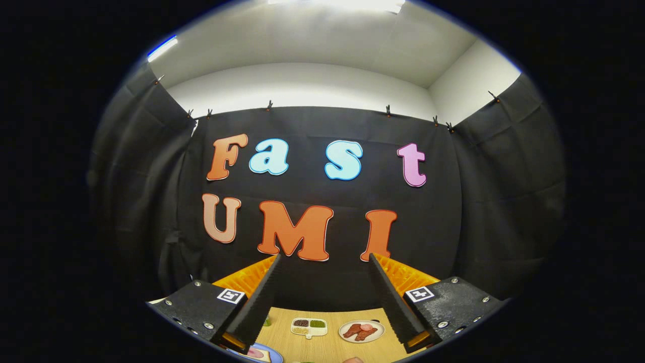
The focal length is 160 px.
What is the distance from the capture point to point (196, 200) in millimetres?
860

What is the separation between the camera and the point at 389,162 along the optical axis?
777 millimetres

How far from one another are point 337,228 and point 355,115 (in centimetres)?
73.0

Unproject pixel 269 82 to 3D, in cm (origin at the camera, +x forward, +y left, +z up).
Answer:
(136.0, 61.2, 130.1)

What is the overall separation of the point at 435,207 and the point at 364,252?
0.441 meters

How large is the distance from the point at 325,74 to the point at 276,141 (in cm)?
138.0

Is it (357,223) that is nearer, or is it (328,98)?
(357,223)

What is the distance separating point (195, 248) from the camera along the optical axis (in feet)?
2.672

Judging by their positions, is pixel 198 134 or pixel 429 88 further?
pixel 429 88

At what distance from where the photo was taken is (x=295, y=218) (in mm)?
741

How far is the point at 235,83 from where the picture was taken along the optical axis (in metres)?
1.318

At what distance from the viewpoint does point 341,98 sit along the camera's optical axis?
55.35 inches

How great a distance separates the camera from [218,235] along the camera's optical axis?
783 millimetres

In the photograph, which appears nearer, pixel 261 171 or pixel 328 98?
pixel 261 171

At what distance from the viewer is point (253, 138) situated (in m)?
0.881

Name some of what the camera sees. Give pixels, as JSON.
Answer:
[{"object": "meat plate", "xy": [361, 330]}, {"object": "table", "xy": [327, 348]}, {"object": "blue plate", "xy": [272, 353]}, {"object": "divided tray", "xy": [309, 326]}]

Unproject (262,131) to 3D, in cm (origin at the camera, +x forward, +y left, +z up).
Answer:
(89.1, 38.4, 39.1)

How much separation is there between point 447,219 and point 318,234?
677 mm
